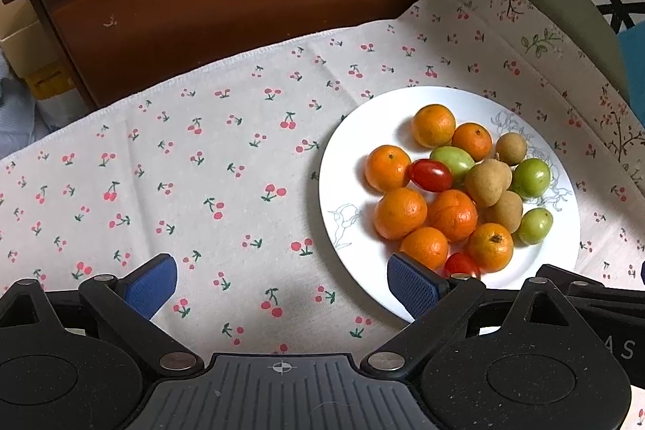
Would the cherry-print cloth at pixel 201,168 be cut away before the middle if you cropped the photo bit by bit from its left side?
Yes.
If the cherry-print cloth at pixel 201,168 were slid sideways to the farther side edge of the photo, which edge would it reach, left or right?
Right.
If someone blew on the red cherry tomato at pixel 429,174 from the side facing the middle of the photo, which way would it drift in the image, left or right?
Right.
